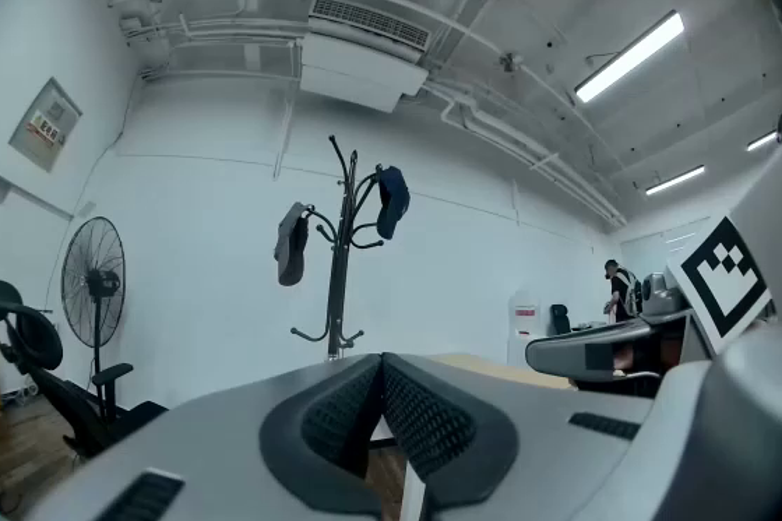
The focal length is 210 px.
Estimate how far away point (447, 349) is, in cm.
176.0
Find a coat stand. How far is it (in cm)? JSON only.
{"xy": [340, 247], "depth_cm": 73.0}
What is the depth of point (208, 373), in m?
1.10
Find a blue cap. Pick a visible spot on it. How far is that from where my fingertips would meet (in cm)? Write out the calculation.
Where the fingertips would meet: at (395, 349), depth ≈ 11.0 cm
Blue cap: at (388, 203), depth ≈ 75.2 cm
Forward = object depth - fingertip depth = 75.2 - 11.0 = 64.2 cm
Right of the fingertips ≈ 1.9 cm
Down from the fingertips ≈ -23.2 cm
Total distance = √(forward² + right² + down²) = √(64.2² + 1.9² + (-23.2)²) = 68.3 cm
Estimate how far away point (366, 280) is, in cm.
164.7
